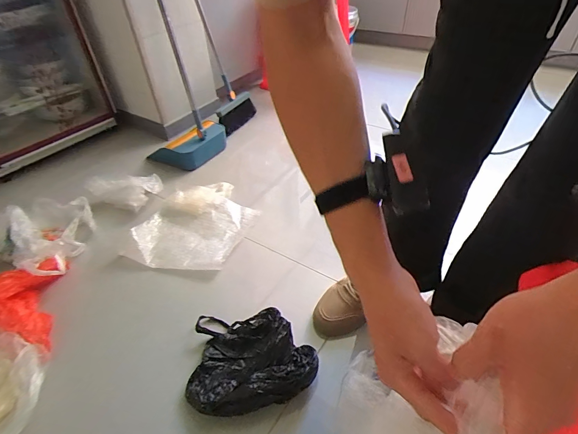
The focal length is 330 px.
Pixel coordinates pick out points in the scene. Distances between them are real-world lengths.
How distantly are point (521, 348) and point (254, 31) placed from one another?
1763mm

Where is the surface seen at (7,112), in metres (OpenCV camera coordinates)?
(-1.001, -0.370, 1.186)

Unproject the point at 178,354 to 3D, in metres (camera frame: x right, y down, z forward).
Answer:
(-0.235, 0.291, 0.706)

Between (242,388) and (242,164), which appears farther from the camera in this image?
(242,164)

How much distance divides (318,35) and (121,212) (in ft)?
3.017

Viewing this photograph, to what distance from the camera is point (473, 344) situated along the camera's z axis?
242mm

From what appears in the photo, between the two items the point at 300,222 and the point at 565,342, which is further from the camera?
the point at 300,222

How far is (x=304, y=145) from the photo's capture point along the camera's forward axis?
1.020 ft

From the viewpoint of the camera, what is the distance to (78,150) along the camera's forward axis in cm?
139.2

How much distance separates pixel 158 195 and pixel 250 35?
3.293ft

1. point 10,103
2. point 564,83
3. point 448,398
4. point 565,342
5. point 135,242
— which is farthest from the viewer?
point 10,103

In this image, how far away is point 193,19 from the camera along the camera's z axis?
4.137ft

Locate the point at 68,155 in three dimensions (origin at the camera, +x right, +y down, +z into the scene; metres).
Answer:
(-0.896, -0.250, 1.352)

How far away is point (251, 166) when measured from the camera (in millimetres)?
1765

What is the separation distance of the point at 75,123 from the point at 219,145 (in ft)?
2.005

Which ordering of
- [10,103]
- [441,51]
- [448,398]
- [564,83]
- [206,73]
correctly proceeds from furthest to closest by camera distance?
[206,73]
[10,103]
[564,83]
[441,51]
[448,398]

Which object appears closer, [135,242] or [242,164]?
[135,242]

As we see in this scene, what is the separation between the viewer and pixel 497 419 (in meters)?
0.234

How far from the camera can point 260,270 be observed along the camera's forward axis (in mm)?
905

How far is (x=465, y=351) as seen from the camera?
247 millimetres

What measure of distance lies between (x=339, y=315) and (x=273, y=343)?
14.9 cm

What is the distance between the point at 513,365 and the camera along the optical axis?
219 mm

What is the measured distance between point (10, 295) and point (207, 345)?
472mm
